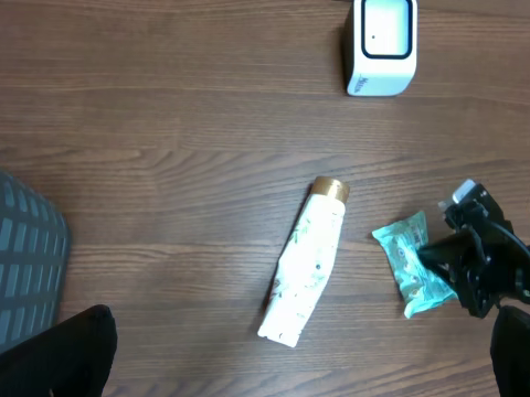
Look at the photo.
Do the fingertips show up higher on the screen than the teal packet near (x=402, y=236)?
No.

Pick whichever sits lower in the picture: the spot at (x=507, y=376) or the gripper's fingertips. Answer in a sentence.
The spot at (x=507, y=376) is lower in the picture.

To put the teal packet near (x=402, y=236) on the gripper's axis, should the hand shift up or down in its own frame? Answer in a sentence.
For pointing at the teal packet near (x=402, y=236), the required vertical shift in the end effector's frame is down.

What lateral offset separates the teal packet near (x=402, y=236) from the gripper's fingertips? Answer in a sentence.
The side-to-side move that centers the gripper on the teal packet is 141 mm right.

